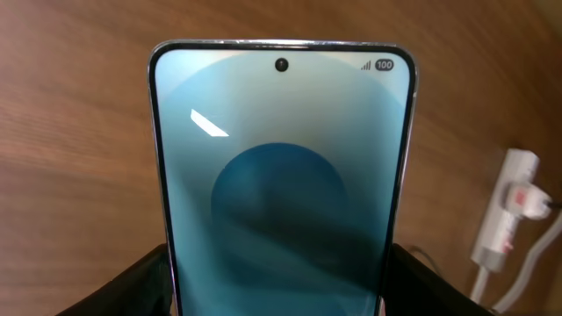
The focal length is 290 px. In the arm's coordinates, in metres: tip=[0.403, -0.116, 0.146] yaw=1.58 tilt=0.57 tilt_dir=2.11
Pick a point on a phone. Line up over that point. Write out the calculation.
Phone: at (282, 113)
Where the gripper would land: (278, 259)
Gap right in the picture ≈ -0.005 m
Gap up in the picture ≈ 0.049 m
Picture right, in the arm's axes = (cos(yaw), sin(yaw)) = (cos(1.58), sin(1.58)) = (-0.009, 1.000)
Picture up, in the arm's axes = (-sin(yaw), cos(yaw)) = (-1.000, -0.009)
Move = gap right · picture right + gap up · picture up = -0.005 · (-0.009, 1.000) + 0.049 · (-1.000, -0.009) = (-0.049, -0.005) m
Goal = tip + move = (0.403, -0.116) + (-0.049, -0.005) = (0.354, -0.121) m
Length of the move = √((-0.049)² + (-0.005)²) = 0.049 m
Lined up to begin with (within 0.02 m)? 0.049 ≥ 0.02, so no
